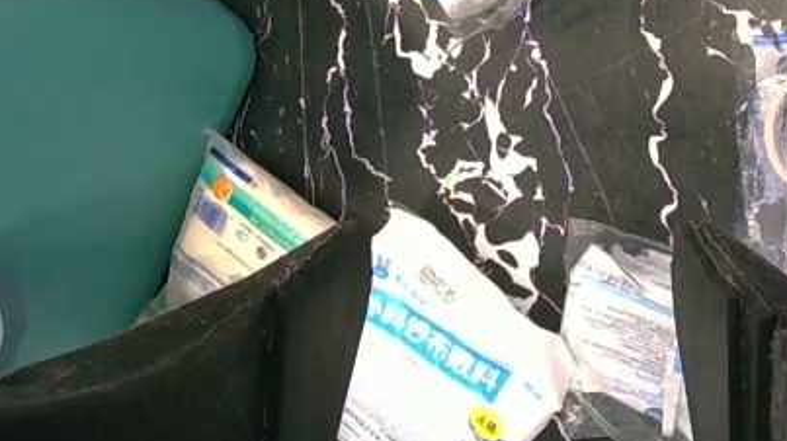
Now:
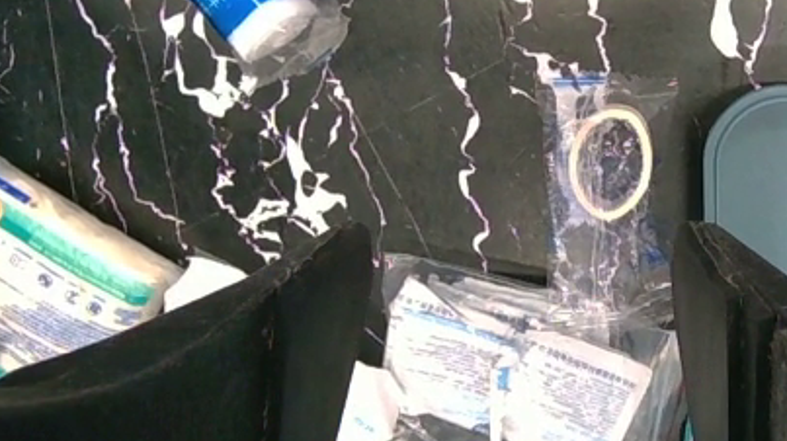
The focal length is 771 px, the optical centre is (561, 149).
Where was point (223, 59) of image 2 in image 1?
[435, 23]
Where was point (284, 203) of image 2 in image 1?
[479, 165]
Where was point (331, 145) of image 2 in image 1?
[525, 107]
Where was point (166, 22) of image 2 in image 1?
out of view
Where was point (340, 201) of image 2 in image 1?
[531, 165]
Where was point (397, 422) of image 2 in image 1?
[567, 394]
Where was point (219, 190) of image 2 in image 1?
[423, 149]
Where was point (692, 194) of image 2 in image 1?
out of view
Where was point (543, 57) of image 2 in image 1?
[743, 15]
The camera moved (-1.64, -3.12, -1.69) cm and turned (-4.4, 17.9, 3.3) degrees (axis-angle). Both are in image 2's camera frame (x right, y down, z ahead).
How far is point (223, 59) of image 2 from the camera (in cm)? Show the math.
Match in image 1: (435, 23)
Lens distortion: small
With the camera's turn undone = (435, 23) rotated by (4.4, -17.9, -3.3) degrees = (150, -41)
Parallax in y = -41 - 59 = -100 px
Pixels from centre = -41 - 149 = -190 px
Depth = (focal length * move down - pixels from centre * move ahead) / parallax = (771 * (-3.12) - (-190) * (-1.69)) / (-100) = (-2405.52 - 321.1) / (-100) = -2726.62 / (-100) = 27.3 cm
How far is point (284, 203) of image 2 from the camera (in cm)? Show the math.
Match in image 1: (479, 165)
Lens distortion: small
With the camera's turn undone = (479, 165) rotated by (4.4, -17.9, -3.3) degrees = (217, 117)
Parallax in y = 117 - 203 = -86 px
Pixels from centre = 117 - 149 = -32 px
Depth = (focal length * move down - pixels from centre * move ahead) / parallax = (771 * (-3.12) - (-32) * (-1.69)) / (-86) = (-2405.52 - 54.08) / (-86) = -2459.6 / (-86) = 28.6 cm
